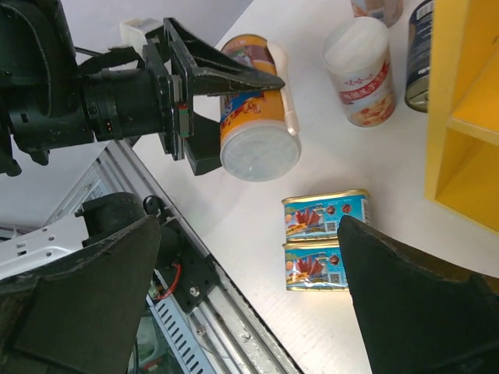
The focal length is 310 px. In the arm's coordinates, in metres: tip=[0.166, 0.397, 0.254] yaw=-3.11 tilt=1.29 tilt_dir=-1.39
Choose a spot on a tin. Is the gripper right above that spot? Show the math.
Tin: pixel (313, 216)
Spot straight below the gripper: (347, 266)
Offset right in the picture ≈ -0.022 m
Offset up in the picture ≈ 0.051 m
Picture right, in the arm's axes = (cos(yaw), sin(yaw)) = (cos(-3.11), sin(-3.11)) = (-1.000, -0.032)
Picture up, in the arm's axes = (-sin(yaw), cos(yaw)) = (0.032, -1.000)
Move = offset right · picture right + offset up · picture up = -0.022 · (-1.000, -0.032) + 0.051 · (0.032, -1.000) = (0.024, -0.050) m
Goal = tip + move = (0.166, 0.397) + (0.024, -0.050) = (0.190, 0.347) m
Length of the move = √(0.024² + (-0.050)²) = 0.055 m
Lined up (within 0.02 m)? 0.055 ≥ 0.02, so no
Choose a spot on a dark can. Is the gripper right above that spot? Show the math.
Dark can: pixel (422, 17)
Spot straight below the gripper: (347, 266)
Offset right in the picture ≈ 0.124 m
Offset up in the picture ≈ 0.255 m
Picture right, in the arm's axes = (cos(yaw), sin(yaw)) = (cos(-3.11), sin(-3.11)) = (-1.000, -0.032)
Picture up, in the arm's axes = (-sin(yaw), cos(yaw)) = (0.032, -1.000)
Move = offset right · picture right + offset up · picture up = 0.124 · (-1.000, -0.032) + 0.255 · (0.032, -1.000) = (-0.116, -0.259) m
Goal = tip + move = (0.166, 0.397) + (-0.116, -0.259) = (0.050, 0.138) m
Length of the move = √((-0.116)² + (-0.259)²) = 0.284 m
Lined up (within 0.02 m)? 0.284 ≥ 0.02, so no
